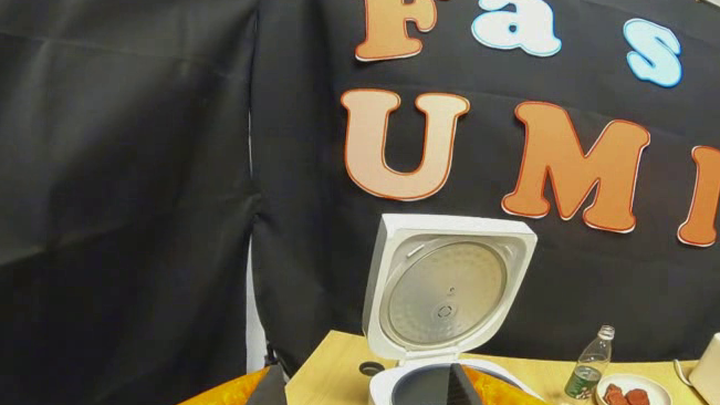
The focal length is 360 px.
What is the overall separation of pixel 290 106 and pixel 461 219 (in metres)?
0.697

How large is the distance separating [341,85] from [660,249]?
0.993 m

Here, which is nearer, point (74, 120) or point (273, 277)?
point (74, 120)

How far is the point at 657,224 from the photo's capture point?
2.200ft

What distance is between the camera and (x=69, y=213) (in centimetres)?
46.7

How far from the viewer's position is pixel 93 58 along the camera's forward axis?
0.468 metres

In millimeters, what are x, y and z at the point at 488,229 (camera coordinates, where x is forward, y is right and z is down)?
(430, 164, 38)

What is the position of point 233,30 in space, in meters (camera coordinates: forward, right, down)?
(0.839, -0.350, -0.552)

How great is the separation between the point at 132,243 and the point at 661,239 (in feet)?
4.106

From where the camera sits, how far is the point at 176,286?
72.9cm

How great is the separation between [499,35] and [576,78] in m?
0.227

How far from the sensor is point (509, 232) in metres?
0.434

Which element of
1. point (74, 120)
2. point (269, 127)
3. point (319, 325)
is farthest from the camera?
point (319, 325)

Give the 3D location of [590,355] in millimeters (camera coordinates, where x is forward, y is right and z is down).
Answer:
(471, 408, 297)

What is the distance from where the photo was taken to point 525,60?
74.6 centimetres

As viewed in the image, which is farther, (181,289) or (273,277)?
(273,277)

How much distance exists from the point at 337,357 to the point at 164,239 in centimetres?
50.0

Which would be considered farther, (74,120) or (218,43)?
(218,43)

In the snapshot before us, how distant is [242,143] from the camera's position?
3.110ft

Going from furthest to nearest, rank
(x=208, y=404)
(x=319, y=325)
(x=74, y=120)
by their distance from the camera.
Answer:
(x=319, y=325)
(x=74, y=120)
(x=208, y=404)

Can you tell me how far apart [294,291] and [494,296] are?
71.2 cm

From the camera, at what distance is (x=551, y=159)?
750 mm

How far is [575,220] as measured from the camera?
2.451ft
